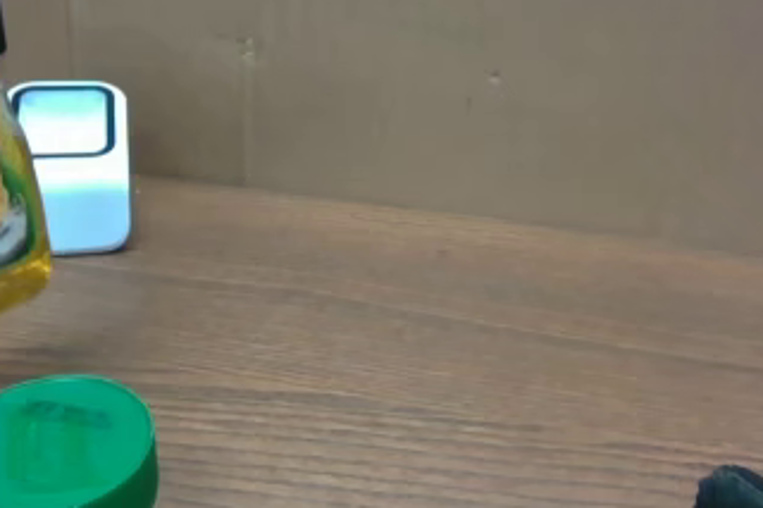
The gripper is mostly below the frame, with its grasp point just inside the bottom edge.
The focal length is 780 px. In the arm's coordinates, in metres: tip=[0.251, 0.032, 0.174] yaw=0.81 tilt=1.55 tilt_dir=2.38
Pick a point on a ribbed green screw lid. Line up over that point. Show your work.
Ribbed green screw lid: pixel (53, 444)
Spot straight below the gripper: below the picture
Gap right in the picture ~ -0.081 m
Gap up in the picture ~ 0.120 m
Picture right, in the arm's axes = (cos(yaw), sin(yaw)) = (cos(0.81), sin(0.81)) = (0.689, 0.724)
Picture up, in the arm's axes = (-sin(yaw), cos(yaw)) = (-0.724, 0.689)
Move = gap right * picture right + gap up * picture up = -0.081 * (0.689, 0.724) + 0.120 * (-0.724, 0.689) = (-0.143, 0.024) m
New position = tip + move = (0.251, 0.032) + (-0.143, 0.024) = (0.108, 0.056) m
Distance to move = sqrt((-0.143)**2 + 0.024**2) = 0.145 m
Already lined up (within 0.02 m)? 0.145 >= 0.02, so no
